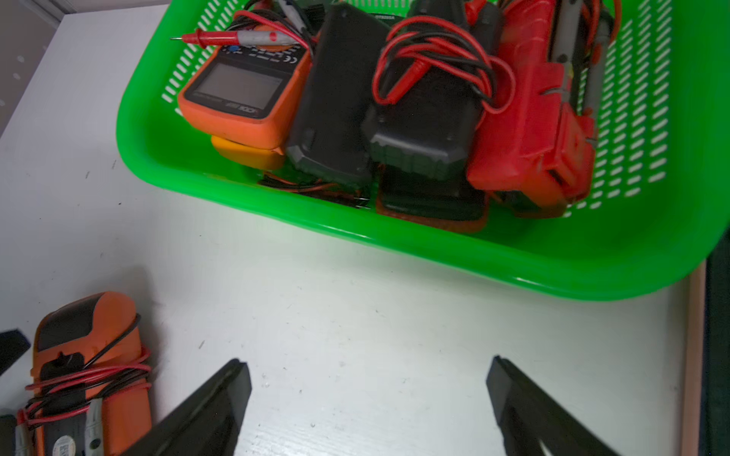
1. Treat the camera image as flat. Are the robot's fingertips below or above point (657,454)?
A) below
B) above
B
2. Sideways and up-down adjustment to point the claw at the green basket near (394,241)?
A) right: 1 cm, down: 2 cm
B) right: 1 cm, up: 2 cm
B
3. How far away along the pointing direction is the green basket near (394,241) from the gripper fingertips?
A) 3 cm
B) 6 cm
B
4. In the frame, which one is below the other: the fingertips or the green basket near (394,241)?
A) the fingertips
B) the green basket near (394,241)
A
